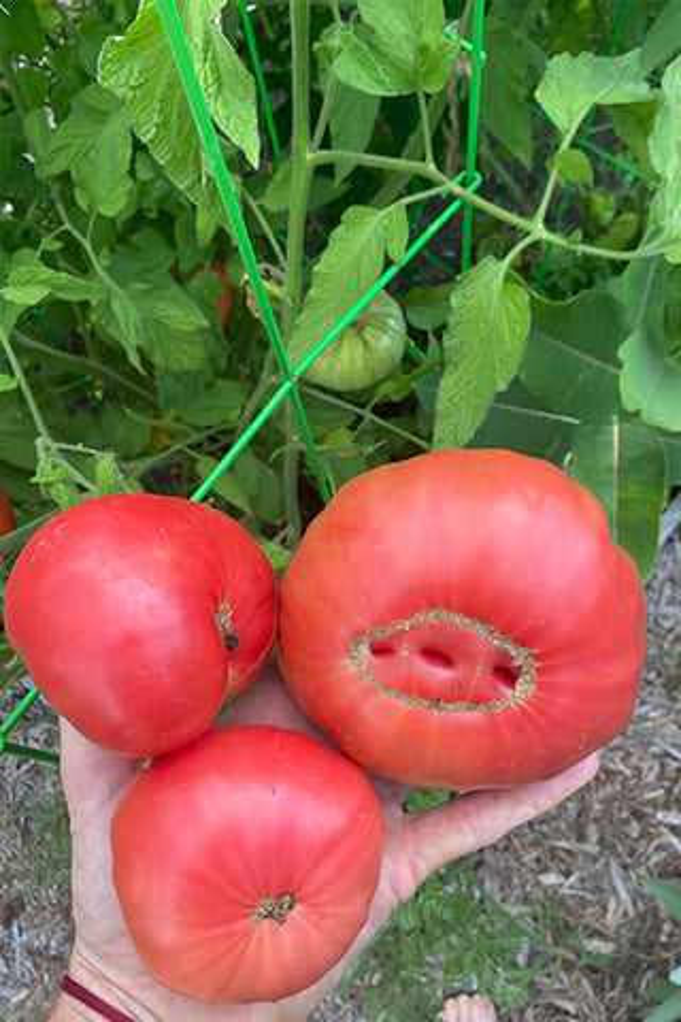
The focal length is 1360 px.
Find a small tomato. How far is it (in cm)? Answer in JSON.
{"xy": [245, 863], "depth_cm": 47.2}
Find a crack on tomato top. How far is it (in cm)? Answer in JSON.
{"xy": [445, 663], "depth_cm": 49.9}
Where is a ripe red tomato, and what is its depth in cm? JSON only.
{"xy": [462, 622], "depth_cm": 49.2}
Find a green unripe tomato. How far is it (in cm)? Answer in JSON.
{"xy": [362, 348], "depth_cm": 64.3}
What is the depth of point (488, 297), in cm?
51.2
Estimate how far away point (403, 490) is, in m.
0.495
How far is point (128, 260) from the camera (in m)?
0.633
